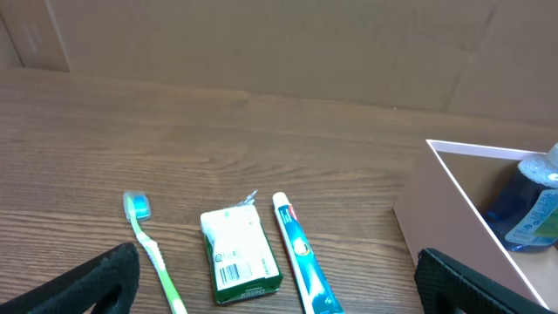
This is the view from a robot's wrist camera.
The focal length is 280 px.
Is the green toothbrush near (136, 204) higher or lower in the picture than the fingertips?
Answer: higher
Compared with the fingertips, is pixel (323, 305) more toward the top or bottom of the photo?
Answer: bottom
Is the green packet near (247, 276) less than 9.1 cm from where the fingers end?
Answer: nope
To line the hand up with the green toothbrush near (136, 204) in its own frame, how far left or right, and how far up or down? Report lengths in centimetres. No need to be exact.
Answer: left: 15 cm and down: 10 cm
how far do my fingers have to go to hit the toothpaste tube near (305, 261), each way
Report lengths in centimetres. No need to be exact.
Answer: right: 2 cm, down: 13 cm and forward: 12 cm
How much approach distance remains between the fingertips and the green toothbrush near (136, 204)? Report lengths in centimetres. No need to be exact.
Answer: 18 cm
